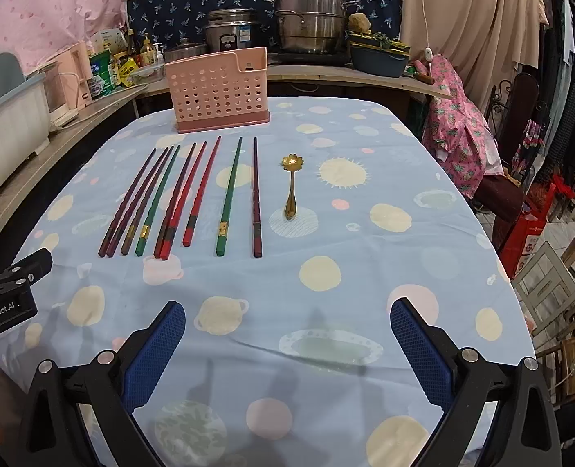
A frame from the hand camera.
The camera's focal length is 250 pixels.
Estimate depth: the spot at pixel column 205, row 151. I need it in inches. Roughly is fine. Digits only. 15
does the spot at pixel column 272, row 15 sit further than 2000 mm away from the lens No
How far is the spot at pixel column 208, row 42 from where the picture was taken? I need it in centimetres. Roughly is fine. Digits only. 81
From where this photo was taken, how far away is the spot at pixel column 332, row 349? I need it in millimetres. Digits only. 167
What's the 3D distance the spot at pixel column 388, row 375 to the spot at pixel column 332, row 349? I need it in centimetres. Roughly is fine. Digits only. 5
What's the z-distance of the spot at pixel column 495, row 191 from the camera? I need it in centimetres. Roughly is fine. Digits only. 78
